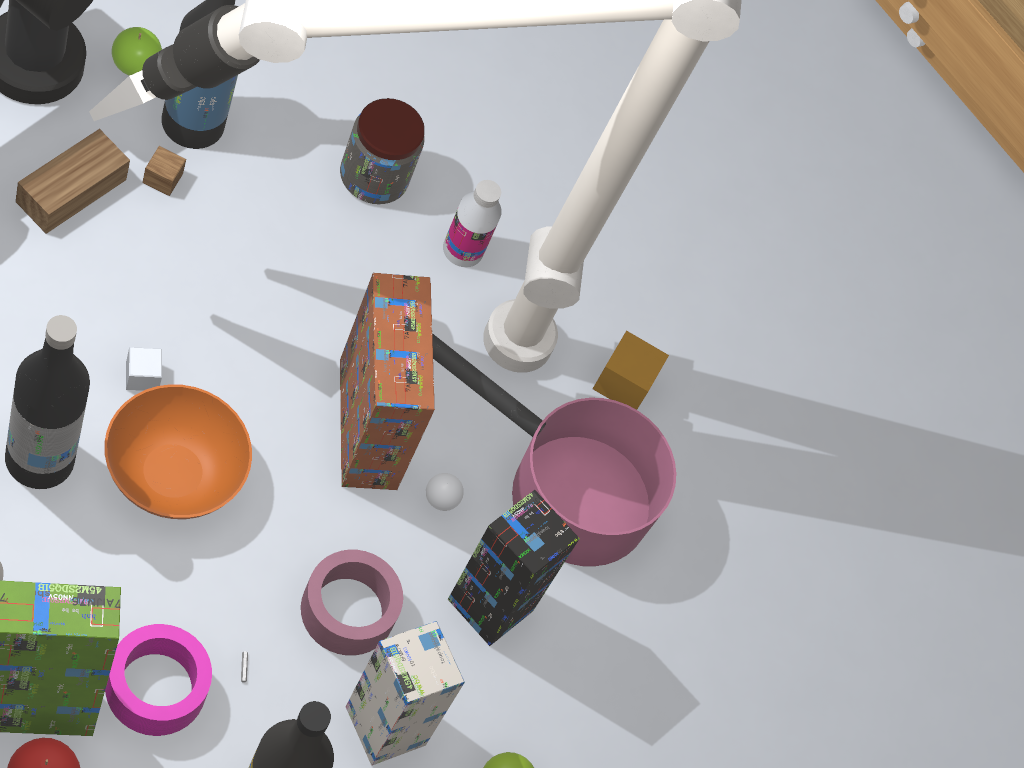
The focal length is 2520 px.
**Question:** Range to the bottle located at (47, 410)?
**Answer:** 2.58 m

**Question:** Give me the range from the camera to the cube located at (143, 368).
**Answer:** 2.80 m

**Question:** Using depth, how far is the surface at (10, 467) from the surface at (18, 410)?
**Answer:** 0.14 m

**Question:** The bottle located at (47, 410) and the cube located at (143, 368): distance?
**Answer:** 0.23 m

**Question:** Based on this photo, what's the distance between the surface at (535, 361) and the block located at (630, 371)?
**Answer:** 0.11 m

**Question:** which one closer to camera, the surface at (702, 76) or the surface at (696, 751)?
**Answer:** the surface at (696, 751)

